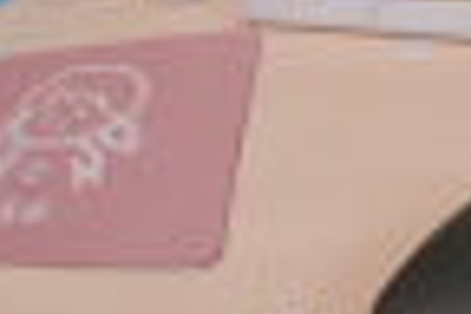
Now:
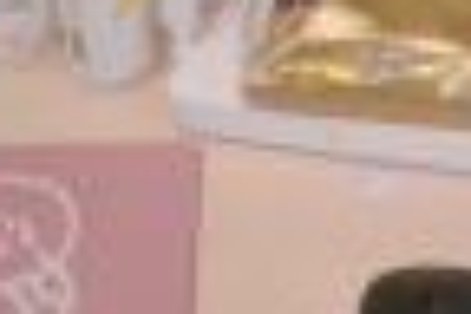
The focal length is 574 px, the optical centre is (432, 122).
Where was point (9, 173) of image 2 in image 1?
[88, 64]
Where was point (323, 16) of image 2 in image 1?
out of view
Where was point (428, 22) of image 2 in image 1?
out of view
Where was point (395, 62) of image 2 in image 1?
out of view
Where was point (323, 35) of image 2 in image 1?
out of view
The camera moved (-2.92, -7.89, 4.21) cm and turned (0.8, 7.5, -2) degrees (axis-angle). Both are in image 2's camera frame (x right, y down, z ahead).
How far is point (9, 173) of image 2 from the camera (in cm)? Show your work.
In image 1: (88, 64)
Lens distortion: too large to triangulate
Depth by eye ~ 28.5 cm
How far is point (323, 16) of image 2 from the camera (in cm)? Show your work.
In image 1: out of view, so can't triangulate
Depth by eye ~ 31.6 cm
